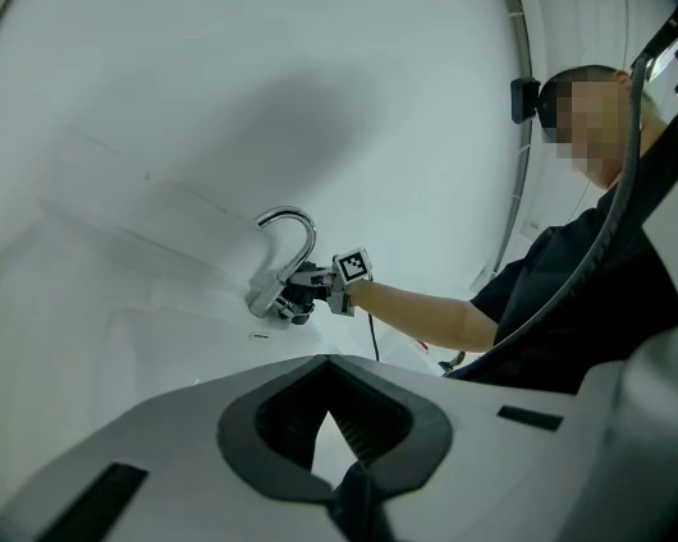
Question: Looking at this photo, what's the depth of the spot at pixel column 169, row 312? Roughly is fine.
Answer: That's 11 inches.

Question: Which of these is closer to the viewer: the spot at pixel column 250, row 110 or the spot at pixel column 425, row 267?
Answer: Closer: the spot at pixel column 250, row 110

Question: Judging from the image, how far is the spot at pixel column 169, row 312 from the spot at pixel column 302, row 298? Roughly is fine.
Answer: It's about 12 inches.

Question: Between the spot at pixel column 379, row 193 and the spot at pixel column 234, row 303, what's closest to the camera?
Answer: the spot at pixel column 234, row 303

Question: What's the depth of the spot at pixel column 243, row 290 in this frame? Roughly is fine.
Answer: Roughly 18 inches from the viewpoint.

